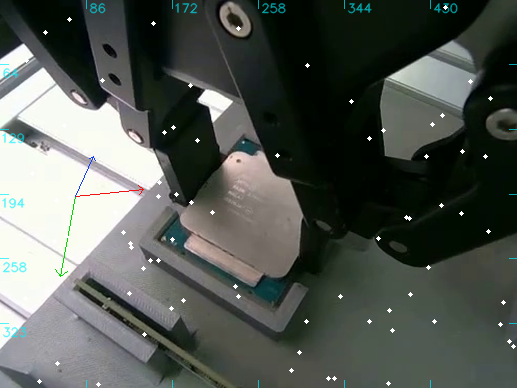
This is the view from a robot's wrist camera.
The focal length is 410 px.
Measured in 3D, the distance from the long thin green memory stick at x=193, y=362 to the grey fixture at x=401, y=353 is 70 millimetres.
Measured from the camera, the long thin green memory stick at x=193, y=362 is 110 millimetres away.
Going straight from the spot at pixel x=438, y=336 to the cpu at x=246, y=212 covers 79 millimetres.
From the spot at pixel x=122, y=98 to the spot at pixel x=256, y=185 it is 63 millimetres.
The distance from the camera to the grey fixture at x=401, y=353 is 135 millimetres.
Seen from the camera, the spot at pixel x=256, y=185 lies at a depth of 155 millimetres.
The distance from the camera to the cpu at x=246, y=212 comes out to 148 millimetres.
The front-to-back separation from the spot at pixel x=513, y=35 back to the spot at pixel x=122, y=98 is 46 millimetres.
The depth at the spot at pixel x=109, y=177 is 180 millimetres.
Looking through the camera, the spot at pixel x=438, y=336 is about 137 millimetres away.
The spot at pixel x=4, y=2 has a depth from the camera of 91 millimetres.
